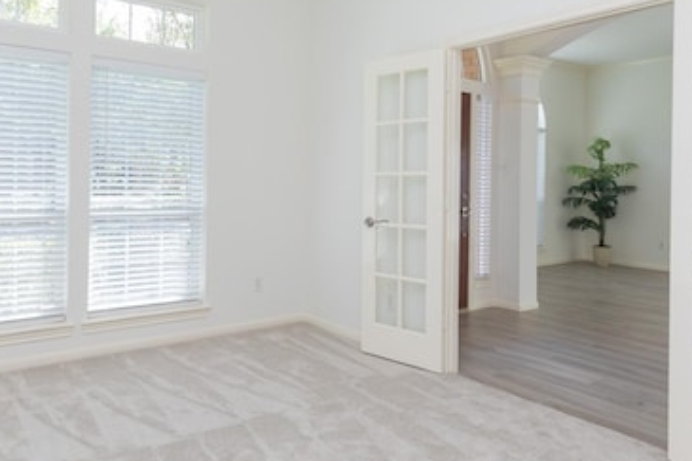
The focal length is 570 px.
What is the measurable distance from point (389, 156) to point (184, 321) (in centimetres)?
204

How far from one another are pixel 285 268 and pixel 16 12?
290cm

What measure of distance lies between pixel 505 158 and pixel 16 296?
4.83 metres

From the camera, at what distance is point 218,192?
454cm

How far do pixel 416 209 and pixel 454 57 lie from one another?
1.07 m

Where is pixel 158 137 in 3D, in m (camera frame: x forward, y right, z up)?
(4.19, -1.44, 0.71)

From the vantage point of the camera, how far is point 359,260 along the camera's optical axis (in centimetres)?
467

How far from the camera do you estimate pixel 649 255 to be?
349 inches

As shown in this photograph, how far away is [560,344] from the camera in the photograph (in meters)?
4.82

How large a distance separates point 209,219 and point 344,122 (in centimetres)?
136

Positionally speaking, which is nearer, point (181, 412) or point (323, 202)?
point (181, 412)

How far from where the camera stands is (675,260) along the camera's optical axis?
2851 mm

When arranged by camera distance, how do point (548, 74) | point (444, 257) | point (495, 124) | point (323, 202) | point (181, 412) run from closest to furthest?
point (181, 412) < point (444, 257) < point (323, 202) < point (495, 124) < point (548, 74)

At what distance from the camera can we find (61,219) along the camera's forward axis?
375 centimetres

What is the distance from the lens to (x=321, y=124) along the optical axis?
4.93 meters

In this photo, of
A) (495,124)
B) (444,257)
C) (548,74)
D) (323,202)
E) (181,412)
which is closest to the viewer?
(181,412)

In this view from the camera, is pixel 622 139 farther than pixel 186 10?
Yes

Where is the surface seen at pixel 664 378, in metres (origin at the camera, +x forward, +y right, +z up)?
(4.06, 2.00, -0.91)

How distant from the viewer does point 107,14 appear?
3862 mm

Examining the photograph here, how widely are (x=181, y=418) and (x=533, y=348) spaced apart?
2798 mm

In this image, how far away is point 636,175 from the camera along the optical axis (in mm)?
8970

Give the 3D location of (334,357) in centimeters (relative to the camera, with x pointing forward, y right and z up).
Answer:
(425, -10, -89)

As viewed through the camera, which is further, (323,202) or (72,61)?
(323,202)
